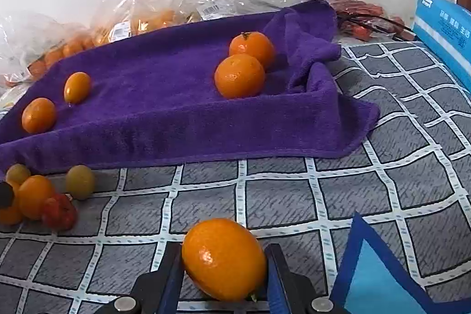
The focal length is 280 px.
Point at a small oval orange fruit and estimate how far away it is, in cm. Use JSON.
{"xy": [224, 260], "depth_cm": 10.1}
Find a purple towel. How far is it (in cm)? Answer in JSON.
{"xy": [125, 131], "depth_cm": 17.7}
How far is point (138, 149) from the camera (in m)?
0.185
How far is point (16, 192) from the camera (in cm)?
17.3
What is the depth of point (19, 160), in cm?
20.1
